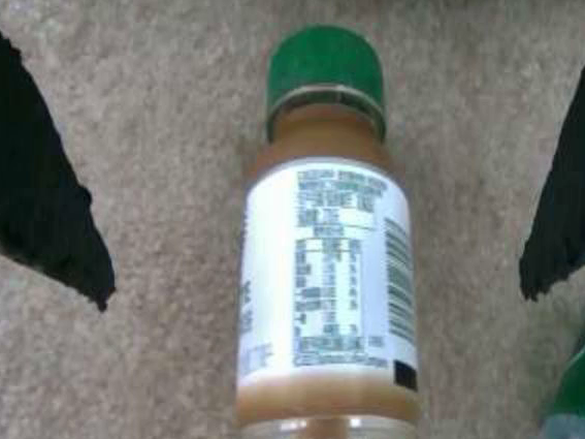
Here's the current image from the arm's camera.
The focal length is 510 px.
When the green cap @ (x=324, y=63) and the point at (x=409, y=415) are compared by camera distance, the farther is the green cap @ (x=324, y=63).
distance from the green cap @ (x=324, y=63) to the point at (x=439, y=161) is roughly 3 inches
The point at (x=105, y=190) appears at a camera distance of 8 inches.
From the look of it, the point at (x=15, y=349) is 7 inches from the camera.
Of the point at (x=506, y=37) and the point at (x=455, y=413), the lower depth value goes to the point at (x=455, y=413).
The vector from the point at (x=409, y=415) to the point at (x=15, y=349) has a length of 6 inches.
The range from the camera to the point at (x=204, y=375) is 7 inches.
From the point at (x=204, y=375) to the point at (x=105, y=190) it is 3 inches.
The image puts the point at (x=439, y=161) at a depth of 8 inches.
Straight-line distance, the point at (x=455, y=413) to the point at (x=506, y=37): 5 inches.
